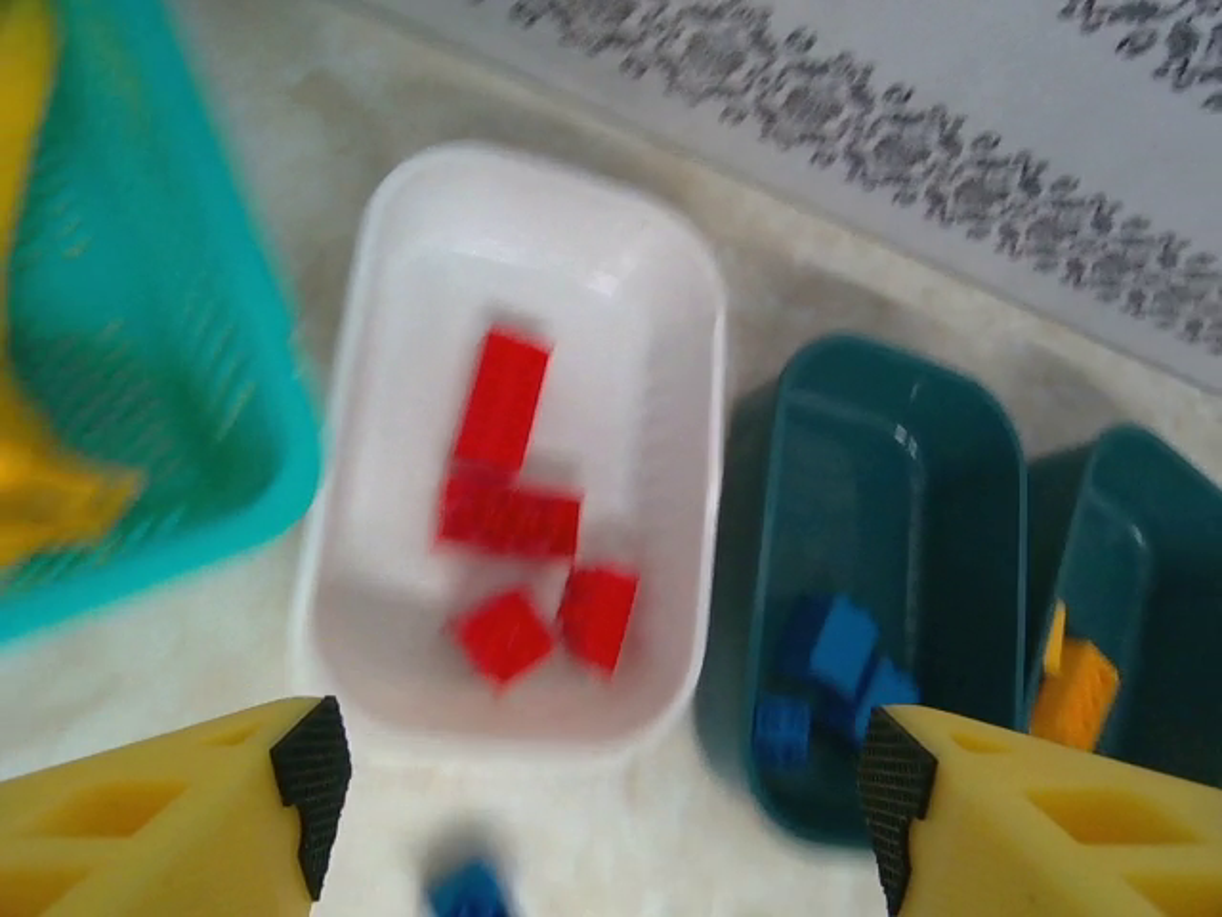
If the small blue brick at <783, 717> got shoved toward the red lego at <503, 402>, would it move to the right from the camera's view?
no

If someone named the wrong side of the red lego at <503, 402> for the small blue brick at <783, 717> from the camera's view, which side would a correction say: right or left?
right

